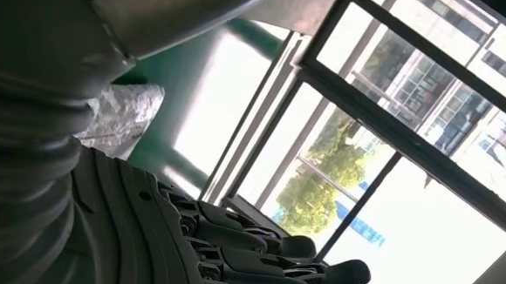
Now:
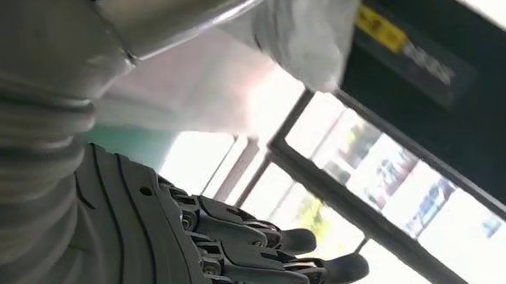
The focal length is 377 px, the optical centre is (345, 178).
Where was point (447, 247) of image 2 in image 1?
[477, 163]
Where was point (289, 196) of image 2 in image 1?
[320, 114]
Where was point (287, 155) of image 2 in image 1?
[320, 74]
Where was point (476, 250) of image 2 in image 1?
out of view
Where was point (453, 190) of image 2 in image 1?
[485, 105]
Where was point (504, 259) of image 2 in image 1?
out of view
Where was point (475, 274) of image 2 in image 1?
[502, 188]
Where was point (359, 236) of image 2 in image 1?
[390, 152]
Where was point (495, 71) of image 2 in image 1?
out of view
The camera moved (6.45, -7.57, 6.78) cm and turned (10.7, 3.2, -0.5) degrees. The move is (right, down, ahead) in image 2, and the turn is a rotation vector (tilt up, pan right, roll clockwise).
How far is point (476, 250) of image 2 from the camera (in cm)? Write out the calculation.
Same point in image 1: out of view, so can't triangulate
Depth by eye ~ 233.0 cm
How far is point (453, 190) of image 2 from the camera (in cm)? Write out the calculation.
Same point in image 1: (485, 105)
Lens distortion: small
Corrected for the turn = (485, 105) rotated by (-10.7, -3.2, 0.5) degrees = (460, 178)
Parallax in y = 178 - 190 = -12 px
Pixels from centre = 178 - 178 = 0 px
Depth = (focal length * move down - pixels from centre * move ahead) / parallax = (377 * (-7.57) - 0 * 6.78) / (-12) = (-2853.89 - 0) / (-12) = -2853.89 / (-12) = 237.8 cm
